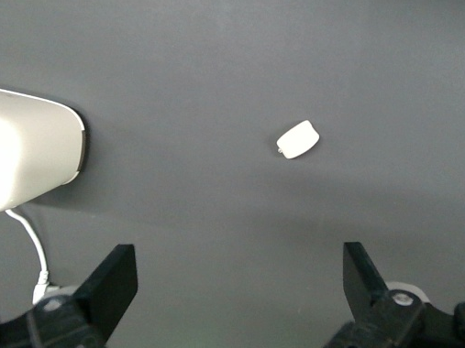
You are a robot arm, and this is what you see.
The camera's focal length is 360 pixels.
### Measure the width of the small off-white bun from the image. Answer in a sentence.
It measures about 43 mm.

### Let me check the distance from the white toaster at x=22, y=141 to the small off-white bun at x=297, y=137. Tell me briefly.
approx 371 mm

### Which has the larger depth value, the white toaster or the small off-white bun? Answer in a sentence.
The small off-white bun is further away.

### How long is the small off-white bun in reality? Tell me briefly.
66 mm.

